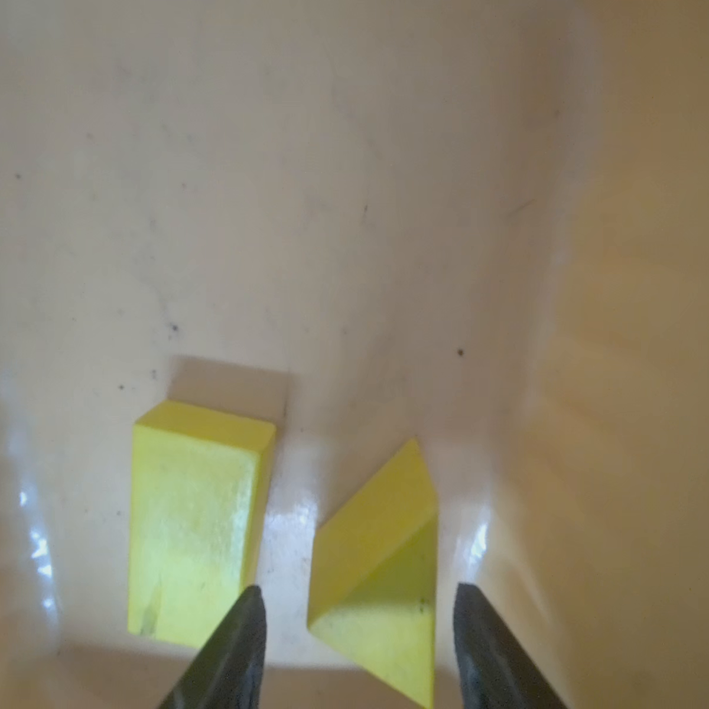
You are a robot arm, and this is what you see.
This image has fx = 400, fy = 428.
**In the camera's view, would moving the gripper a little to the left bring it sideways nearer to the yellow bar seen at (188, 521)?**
Yes

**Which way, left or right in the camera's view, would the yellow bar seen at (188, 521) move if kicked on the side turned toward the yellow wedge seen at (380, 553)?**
Left

